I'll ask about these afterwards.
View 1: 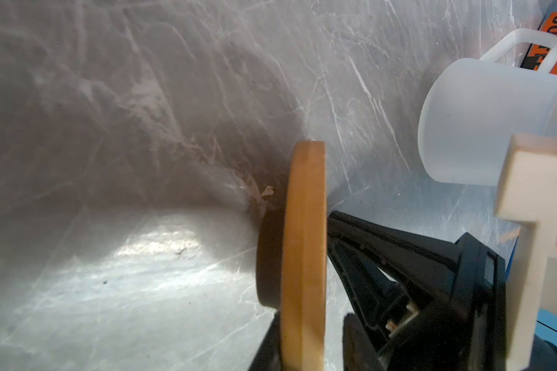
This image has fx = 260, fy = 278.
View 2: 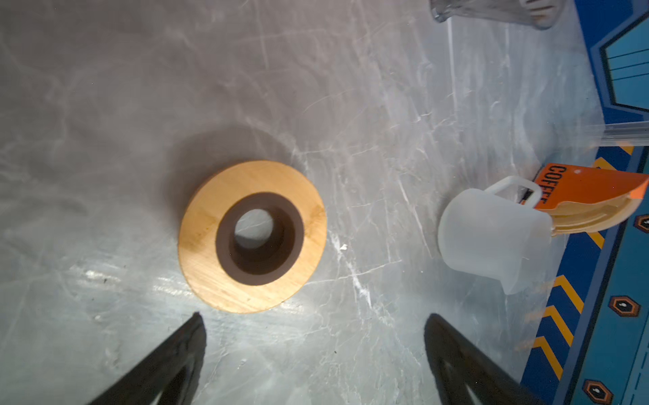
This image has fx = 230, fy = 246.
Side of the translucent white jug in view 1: right.
